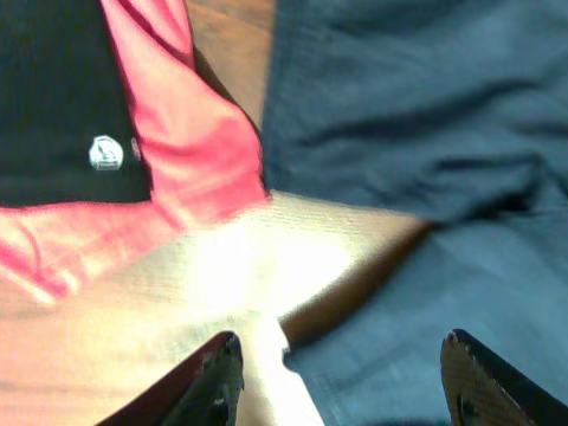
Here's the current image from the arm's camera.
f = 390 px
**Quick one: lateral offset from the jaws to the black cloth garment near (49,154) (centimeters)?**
left: 17 centimeters

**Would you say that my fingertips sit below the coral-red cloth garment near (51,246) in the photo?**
yes

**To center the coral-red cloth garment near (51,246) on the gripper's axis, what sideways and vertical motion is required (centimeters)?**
left: 19 centimeters; down: 6 centimeters

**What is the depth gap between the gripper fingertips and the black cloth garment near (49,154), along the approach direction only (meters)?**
0.14 meters

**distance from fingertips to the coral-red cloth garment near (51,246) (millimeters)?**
241 millimeters

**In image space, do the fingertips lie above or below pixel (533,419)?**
above

